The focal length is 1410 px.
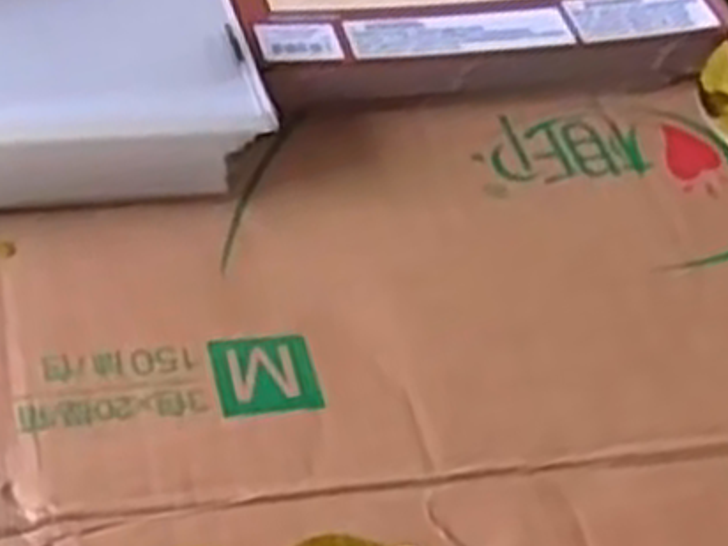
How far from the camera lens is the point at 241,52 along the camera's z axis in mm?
546

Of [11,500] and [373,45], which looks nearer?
[11,500]

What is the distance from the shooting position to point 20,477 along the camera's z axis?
42.3 cm

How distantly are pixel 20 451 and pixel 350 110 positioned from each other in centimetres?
21.6

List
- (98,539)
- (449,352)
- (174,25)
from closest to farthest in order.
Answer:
(98,539) < (449,352) < (174,25)

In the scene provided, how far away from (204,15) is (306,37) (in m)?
0.042

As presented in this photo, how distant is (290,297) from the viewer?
0.491 m

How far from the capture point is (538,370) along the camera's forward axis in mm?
481

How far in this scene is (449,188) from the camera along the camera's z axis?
547mm

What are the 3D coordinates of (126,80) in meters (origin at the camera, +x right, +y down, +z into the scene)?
(-0.089, -0.073, 0.525)

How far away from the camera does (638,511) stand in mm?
446

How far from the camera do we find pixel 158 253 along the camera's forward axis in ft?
1.647

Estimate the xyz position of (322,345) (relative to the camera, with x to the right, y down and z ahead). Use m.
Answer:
(-0.014, 0.024, 0.478)

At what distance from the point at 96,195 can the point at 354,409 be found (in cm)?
13.2

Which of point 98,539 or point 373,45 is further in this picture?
point 373,45

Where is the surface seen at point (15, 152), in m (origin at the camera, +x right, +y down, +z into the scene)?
(-0.125, -0.043, 0.495)

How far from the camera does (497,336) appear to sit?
0.491m

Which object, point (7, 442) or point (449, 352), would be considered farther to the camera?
point (449, 352)

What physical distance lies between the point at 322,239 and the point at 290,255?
0.051 ft

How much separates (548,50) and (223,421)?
23.0 centimetres

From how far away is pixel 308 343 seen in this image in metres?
0.477

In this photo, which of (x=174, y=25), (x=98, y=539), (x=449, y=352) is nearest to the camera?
(x=98, y=539)

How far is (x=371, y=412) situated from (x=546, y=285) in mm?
91
